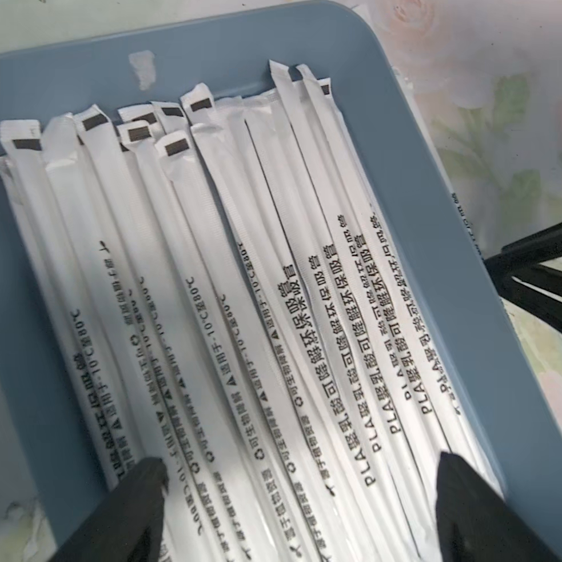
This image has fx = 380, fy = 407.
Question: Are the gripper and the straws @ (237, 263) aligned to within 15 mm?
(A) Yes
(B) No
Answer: B

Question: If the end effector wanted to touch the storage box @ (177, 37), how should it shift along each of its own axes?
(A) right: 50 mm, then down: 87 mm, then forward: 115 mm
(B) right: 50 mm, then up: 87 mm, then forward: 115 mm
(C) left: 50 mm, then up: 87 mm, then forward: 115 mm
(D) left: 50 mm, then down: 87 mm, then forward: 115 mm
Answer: C

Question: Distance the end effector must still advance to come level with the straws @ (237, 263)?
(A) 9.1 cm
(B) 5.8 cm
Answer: A

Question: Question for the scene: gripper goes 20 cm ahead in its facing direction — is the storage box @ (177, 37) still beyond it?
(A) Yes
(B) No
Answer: B

